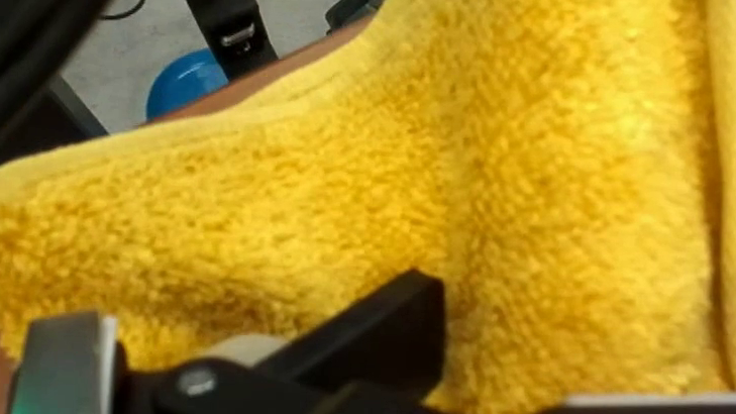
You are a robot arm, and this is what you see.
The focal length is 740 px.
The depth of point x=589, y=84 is 138 millimetres.
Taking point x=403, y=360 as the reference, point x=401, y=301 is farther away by 26 millimetres.
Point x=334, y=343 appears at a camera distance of 116 millimetres.
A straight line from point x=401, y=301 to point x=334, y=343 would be 13 millimetres long.
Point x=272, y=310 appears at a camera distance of 154 millimetres.
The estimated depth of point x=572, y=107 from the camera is 138 millimetres.
